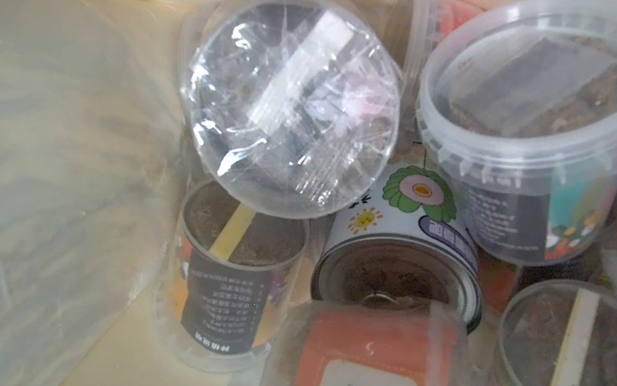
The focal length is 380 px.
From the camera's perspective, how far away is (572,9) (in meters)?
0.113

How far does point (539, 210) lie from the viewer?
0.358 ft

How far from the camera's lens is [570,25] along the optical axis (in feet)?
0.375

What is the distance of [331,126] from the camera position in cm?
13.2

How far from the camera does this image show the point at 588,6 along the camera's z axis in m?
0.111

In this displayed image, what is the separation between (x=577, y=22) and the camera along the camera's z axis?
11.3 centimetres

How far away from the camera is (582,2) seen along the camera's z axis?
0.112m

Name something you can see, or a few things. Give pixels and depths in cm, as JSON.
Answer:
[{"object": "seed jars", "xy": [293, 108], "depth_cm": 13.3}]
